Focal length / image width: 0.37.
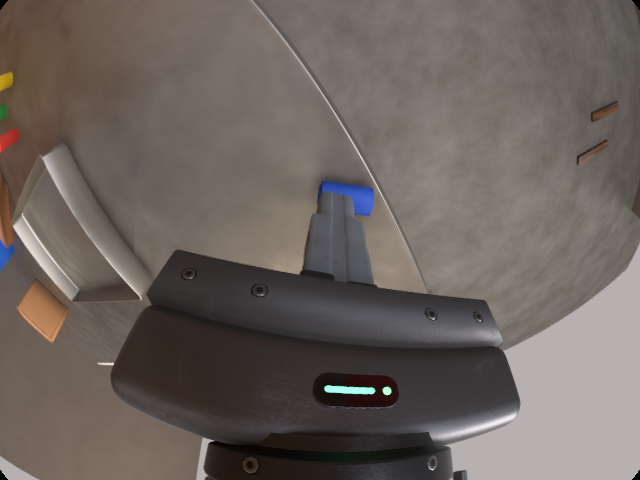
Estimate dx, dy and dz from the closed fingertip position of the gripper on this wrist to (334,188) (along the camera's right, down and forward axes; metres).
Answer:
(0.000, -0.011, -0.002)

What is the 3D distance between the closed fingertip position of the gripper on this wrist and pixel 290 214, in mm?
43

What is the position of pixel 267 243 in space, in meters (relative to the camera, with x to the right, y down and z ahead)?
(-0.045, 0.003, 0.199)

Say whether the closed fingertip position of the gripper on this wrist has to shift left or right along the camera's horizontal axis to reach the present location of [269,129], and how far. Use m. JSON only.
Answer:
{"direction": "left", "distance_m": 0.041}

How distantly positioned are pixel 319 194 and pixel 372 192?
0.04 m

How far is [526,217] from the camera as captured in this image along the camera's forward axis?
1.08 meters

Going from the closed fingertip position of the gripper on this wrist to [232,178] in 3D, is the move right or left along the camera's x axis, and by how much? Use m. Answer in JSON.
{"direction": "left", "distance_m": 0.072}

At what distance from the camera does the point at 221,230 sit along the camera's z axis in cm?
19.1

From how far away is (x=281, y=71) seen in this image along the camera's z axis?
114 millimetres

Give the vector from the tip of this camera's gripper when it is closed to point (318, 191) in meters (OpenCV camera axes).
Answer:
(-0.010, -0.011, 0.005)

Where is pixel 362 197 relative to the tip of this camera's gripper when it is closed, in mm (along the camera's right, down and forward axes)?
(18, -6, -2)

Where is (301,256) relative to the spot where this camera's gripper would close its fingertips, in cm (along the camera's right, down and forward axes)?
(-2.5, 3.6, 5.7)

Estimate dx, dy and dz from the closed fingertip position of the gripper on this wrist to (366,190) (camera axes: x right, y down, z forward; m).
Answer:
(0.022, -0.011, 0.000)

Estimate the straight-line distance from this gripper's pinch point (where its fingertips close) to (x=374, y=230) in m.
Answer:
0.05

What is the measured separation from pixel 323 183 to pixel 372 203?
3.4 cm

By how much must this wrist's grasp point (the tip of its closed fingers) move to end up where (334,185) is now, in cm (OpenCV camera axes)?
(0.0, -1.4, -0.1)

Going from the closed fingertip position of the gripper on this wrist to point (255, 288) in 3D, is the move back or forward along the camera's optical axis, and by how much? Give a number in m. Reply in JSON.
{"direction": "back", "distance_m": 0.091}

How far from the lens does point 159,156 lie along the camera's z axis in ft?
0.48

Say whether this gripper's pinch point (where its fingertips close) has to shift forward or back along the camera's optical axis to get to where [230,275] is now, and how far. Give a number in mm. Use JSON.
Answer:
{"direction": "back", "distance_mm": 89}
